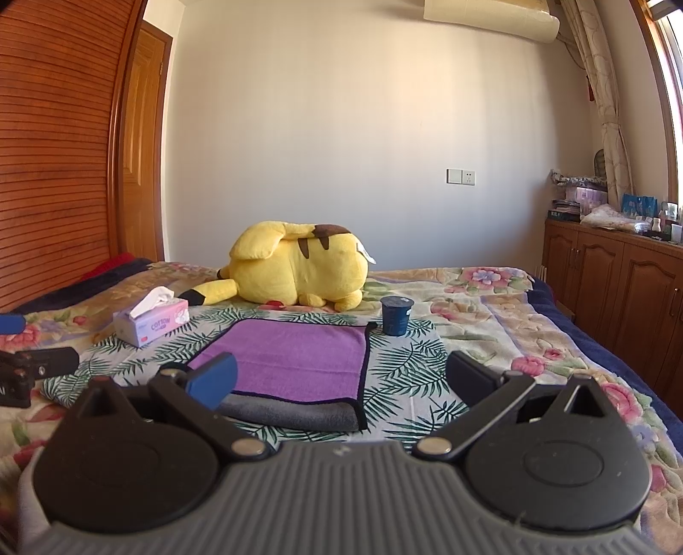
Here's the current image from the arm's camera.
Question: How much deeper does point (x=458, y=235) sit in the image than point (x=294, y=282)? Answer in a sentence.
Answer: Point (x=458, y=235) is farther by 3.0 feet.

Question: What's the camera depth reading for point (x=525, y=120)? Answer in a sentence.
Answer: That's 5.0 feet.

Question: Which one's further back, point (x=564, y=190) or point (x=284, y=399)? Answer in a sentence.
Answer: I think point (x=564, y=190).

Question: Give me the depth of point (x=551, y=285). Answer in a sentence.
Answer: The depth is 5.2 feet.

